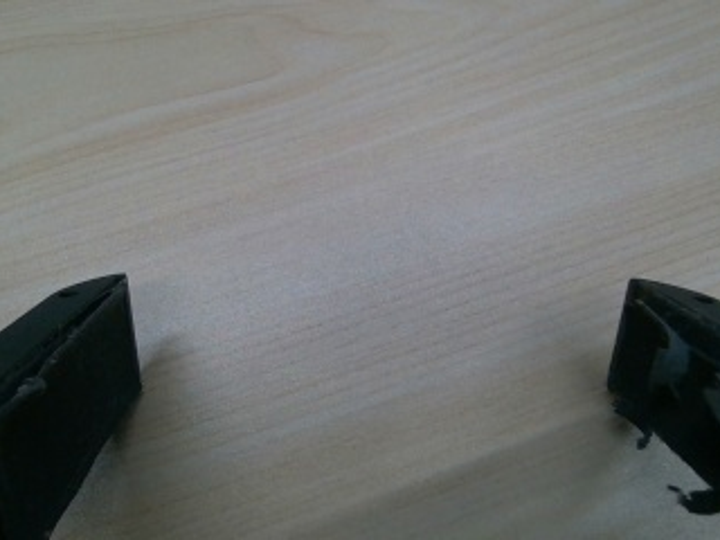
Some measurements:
What depth would a depth sensor at the camera report for point column 547, row 21? -> 5.8 inches
Which is closer: point column 214, row 138, point column 221, row 334? -> point column 221, row 334
Would you say point column 550, row 82 lies more than 2.7 inches from where the camera is? Reply YES or NO. -> YES
Would you say point column 214, row 453 sits under 6.7 inches away from the camera? Reply YES or NO. -> YES
If you stretched a string from point column 140, row 129 straight to point column 214, row 453, how long would it be? -> 3.3 inches
Next, the distance between point column 221, row 334 and point column 550, row 82. -> 4.3 inches
Find the distance between point column 511, row 190 and the camera. -> 4.7 inches
Is point column 140, row 129 less than 3.4 inches out from the lens? Reply YES or NO. -> NO
